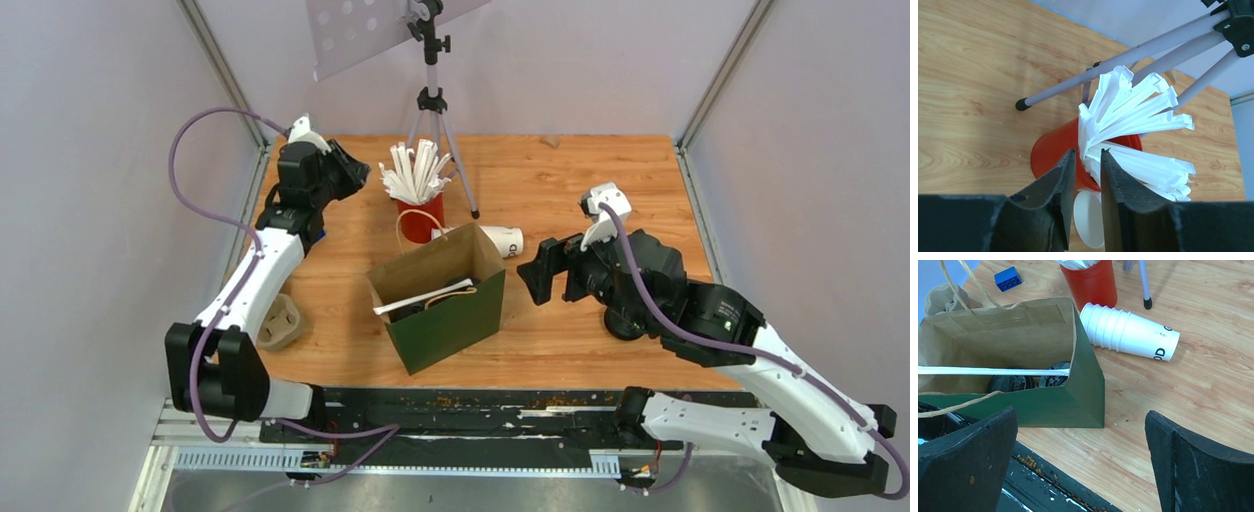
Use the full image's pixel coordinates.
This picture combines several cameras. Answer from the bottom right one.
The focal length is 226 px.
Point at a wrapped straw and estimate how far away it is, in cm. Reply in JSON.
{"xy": [985, 371], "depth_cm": 31.9}
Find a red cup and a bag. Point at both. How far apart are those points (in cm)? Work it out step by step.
Red cup: at (1092, 284), depth ≈ 46.0 cm
Bag: at (1042, 404), depth ≈ 29.8 cm
Difference in the image plane ≈ 24.1 cm
Depth difference = 46.0 − 29.8 = 16.2 cm
Straight-line distance = √(difference in the image plane² + depth difference²) = √(24.1² + 16.2²) = 29.0 cm
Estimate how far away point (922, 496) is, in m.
0.07
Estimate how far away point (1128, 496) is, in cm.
42.4
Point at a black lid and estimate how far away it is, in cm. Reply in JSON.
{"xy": [1010, 383], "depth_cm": 40.4}
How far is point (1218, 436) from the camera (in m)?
0.42
